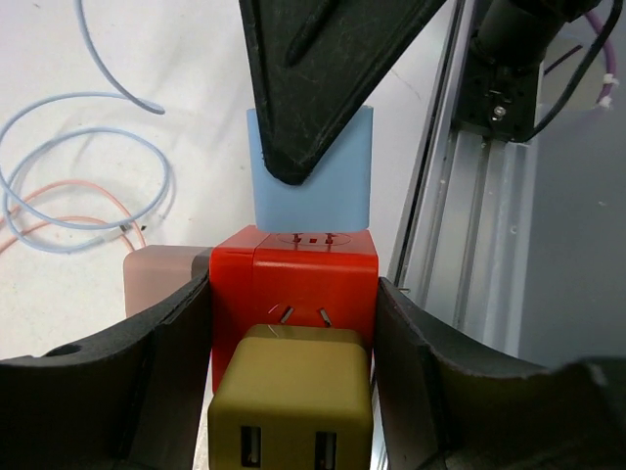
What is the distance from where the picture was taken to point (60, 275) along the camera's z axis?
28.0 cm

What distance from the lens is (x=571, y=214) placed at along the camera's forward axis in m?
0.308

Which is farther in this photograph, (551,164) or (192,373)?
(551,164)

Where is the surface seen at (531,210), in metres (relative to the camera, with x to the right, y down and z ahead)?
(0.179, -0.022, 0.309)

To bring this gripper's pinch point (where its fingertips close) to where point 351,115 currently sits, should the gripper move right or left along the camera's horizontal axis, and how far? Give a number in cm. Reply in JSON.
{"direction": "right", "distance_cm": 1.8}

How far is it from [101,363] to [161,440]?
0.122 ft

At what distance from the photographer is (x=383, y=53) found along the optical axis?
0.338 feet

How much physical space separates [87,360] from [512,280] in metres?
0.292

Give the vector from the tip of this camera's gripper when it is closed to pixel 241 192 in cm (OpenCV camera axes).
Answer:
(-5.1, -5.4, 16.2)

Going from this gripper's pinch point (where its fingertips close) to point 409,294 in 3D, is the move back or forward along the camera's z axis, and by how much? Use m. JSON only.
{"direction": "forward", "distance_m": 0.134}

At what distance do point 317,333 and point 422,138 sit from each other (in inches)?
10.42

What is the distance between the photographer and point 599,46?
28.3 cm

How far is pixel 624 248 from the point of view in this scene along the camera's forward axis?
0.298m

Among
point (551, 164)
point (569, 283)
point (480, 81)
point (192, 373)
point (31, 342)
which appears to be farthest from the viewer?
point (480, 81)

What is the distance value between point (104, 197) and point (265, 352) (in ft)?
0.843

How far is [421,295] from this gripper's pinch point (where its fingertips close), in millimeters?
161

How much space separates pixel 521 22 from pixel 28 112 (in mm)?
427

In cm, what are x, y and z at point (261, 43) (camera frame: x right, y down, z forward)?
(-1.4, -5.4, 10.5)

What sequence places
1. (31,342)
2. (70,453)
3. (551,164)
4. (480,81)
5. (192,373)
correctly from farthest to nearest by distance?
(480,81) > (551,164) > (31,342) > (192,373) > (70,453)

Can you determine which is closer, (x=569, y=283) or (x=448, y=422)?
(x=448, y=422)

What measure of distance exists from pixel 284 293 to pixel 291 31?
7.8cm

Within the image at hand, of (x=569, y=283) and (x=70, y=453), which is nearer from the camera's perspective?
(x=70, y=453)

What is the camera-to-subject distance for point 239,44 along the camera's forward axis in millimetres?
371

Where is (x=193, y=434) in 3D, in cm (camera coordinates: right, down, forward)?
(-3.6, 5.9, 11.4)

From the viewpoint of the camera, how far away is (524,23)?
1.013ft

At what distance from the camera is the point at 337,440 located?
3.47 inches

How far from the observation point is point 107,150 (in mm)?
321
